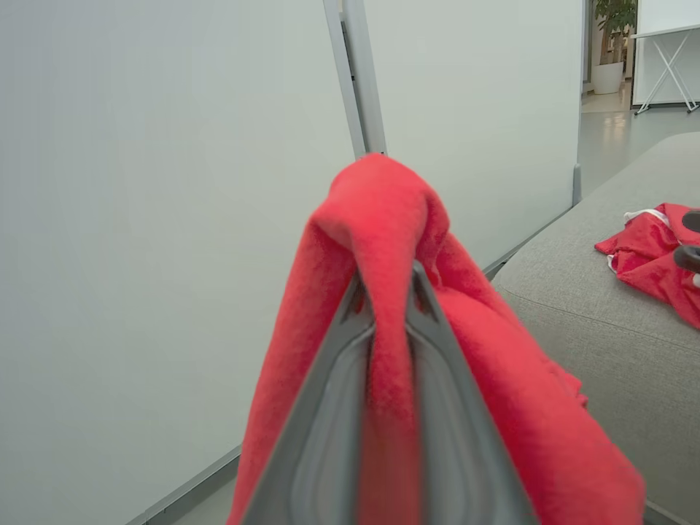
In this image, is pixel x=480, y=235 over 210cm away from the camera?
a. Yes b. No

b.

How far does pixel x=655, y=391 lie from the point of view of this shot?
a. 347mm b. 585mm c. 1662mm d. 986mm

a.

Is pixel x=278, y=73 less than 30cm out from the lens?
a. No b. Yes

a.

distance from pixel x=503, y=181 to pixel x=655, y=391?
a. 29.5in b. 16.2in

a.

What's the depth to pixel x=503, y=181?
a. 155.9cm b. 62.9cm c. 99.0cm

c.

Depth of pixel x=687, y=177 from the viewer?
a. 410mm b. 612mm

b.

